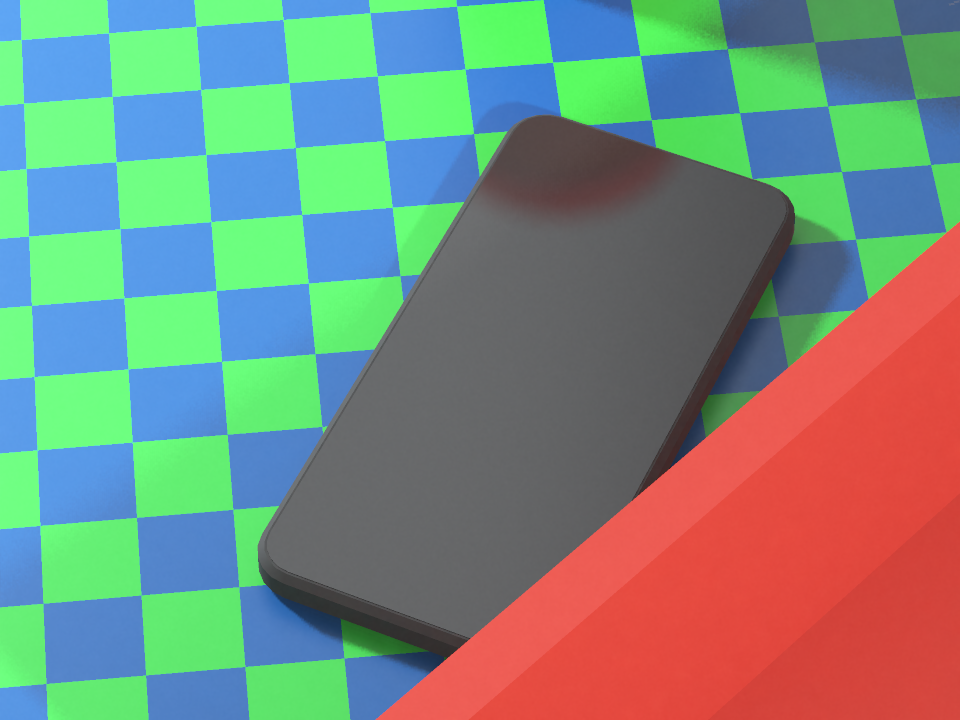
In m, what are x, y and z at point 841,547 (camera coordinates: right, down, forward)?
(0.073, 0.038, 0.824)

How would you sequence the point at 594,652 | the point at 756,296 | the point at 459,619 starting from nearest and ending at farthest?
the point at 594,652 < the point at 459,619 < the point at 756,296

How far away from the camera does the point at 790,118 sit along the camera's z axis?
3.049ft

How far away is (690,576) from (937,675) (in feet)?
0.257

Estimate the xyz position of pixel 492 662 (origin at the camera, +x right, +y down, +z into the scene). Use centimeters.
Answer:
(0.2, 5.5, 74.3)

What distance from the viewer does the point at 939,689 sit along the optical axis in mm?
825

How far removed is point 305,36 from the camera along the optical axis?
0.947m

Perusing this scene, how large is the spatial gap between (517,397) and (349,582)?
0.059m

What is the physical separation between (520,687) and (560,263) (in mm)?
168

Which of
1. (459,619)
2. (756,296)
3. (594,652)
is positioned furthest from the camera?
(756,296)

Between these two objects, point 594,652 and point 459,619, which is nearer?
point 594,652

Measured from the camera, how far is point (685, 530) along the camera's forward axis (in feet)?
2.498

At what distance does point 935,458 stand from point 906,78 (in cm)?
13.2

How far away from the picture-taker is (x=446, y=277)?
889 millimetres

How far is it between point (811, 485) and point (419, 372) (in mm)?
112

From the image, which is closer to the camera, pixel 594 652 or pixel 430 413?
pixel 594 652

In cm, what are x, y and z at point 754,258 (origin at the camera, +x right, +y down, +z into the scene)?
(6.0, -2.2, 89.2)

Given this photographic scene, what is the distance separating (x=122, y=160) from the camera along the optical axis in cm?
92.3

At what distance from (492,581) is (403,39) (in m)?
0.163

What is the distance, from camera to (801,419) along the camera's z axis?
30.62 inches

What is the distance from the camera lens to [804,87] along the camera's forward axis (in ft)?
3.069

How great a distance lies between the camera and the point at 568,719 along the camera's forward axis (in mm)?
768
